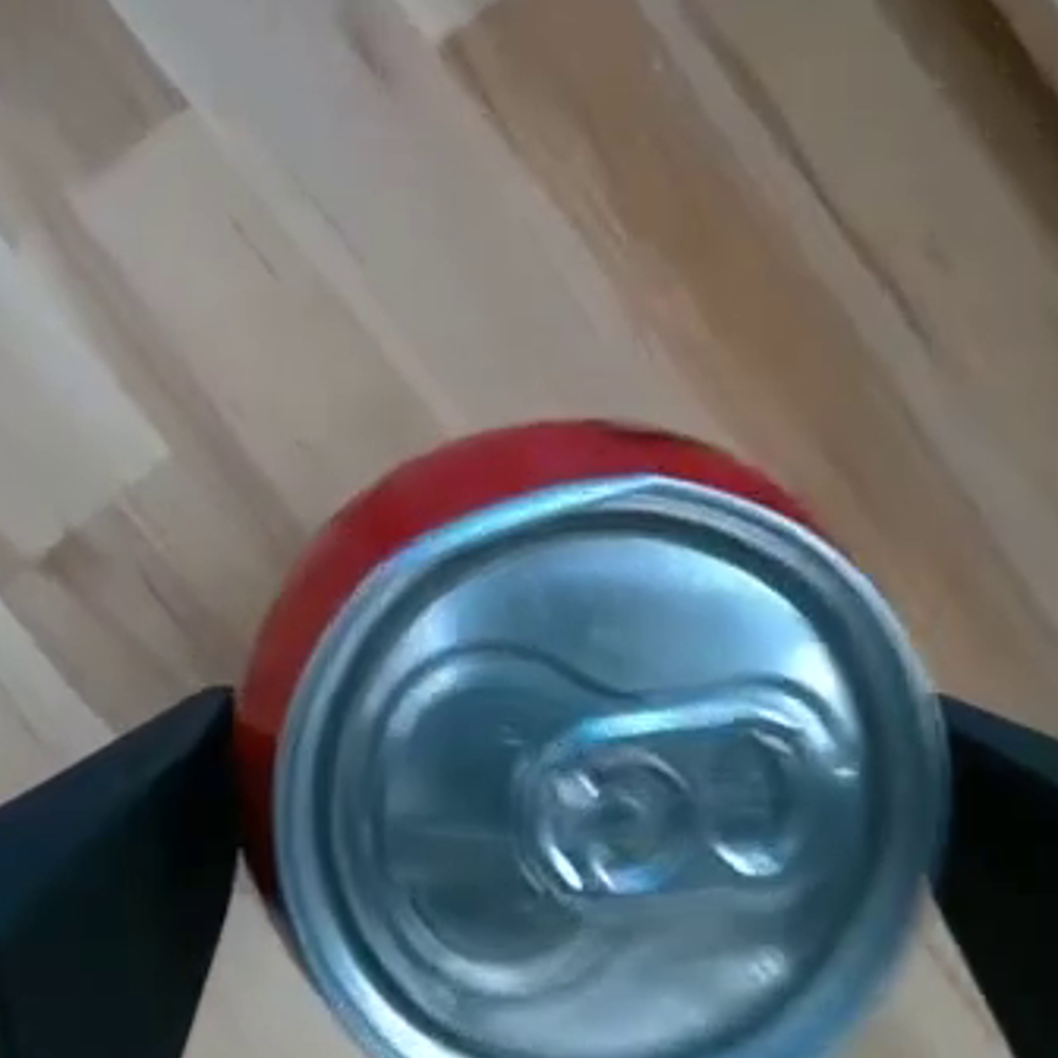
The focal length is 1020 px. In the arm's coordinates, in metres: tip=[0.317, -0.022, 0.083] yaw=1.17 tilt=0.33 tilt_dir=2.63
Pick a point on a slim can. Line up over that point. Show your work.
Slim can: pixel (596, 763)
Spot straight below the gripper: (597, 732)
Offset right in the picture: about -0.003 m
Offset up in the picture: about 0.002 m
Picture right, in the arm's axes = (cos(yaw), sin(yaw)) = (cos(1.17), sin(1.17)) = (0.390, 0.921)
Picture up, in the arm's axes = (-sin(yaw), cos(yaw)) = (-0.921, 0.390)
Move = offset right * picture right + offset up * picture up = -0.003 * (0.390, 0.921) + 0.002 * (-0.921, 0.390) = (-0.003, -0.002) m
Goal = tip + move = (0.317, -0.022) + (-0.003, -0.002) = (0.314, -0.024) m
Length of the move = sqrt((-0.003)^2 + (-0.002)^2) = 0.004 m
Already lined up (within 0.02 m)? 0.004 < 0.02, so yes
